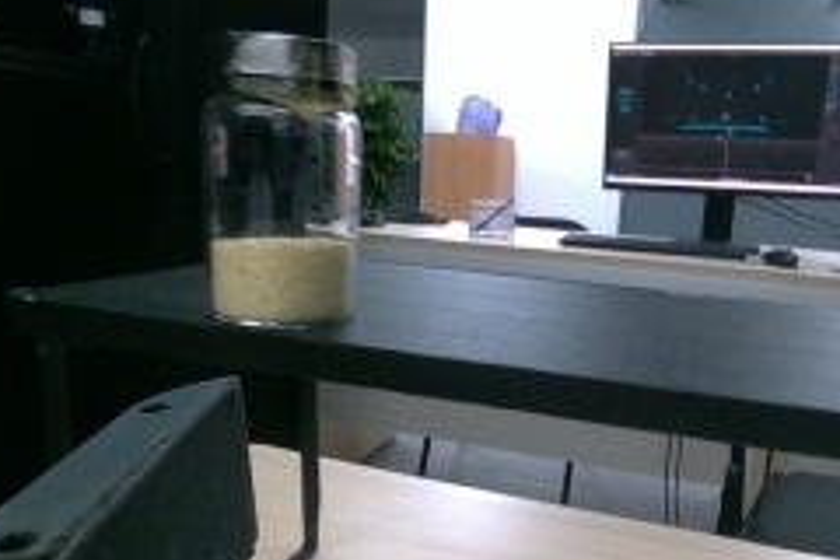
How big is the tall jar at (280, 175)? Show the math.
Actual size ~ 10.3 cm
Edge pixels: (280, 36), (280, 323)
Size in the image = 323 - 36 = 287 px
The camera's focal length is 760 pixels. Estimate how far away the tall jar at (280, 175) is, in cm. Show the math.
Distance from the camera = focal length * actual size / size in the image = 760 * 10.3 / 287 = 27.3 cm
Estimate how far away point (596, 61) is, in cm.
454.4
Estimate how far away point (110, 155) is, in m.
1.527
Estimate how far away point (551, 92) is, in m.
4.664
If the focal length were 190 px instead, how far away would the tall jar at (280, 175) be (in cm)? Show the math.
Distance from the camera = focal length * actual size / size in the image = 190 * 10.3 / 287 = 6.8 cm
